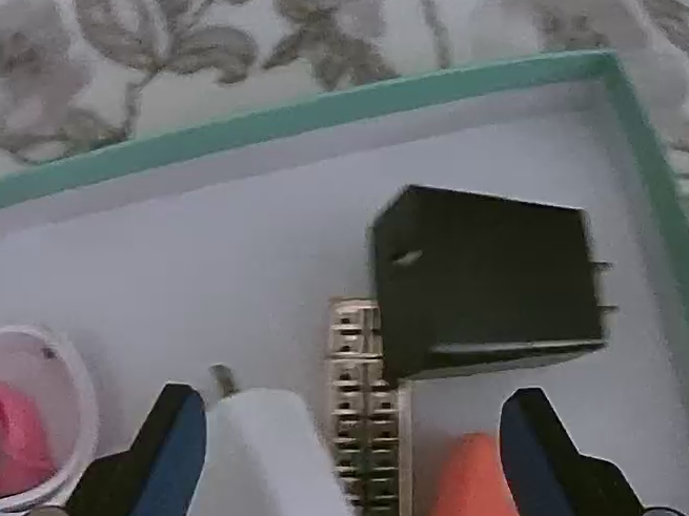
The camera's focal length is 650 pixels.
Q1. If only the left half of the picture were kept, would the black plug adapter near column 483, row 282 be cropped out?
A1. Yes.

Q2. Would the black plug adapter sit on the right once the photo is rotated through 180 degrees?
A2. No.

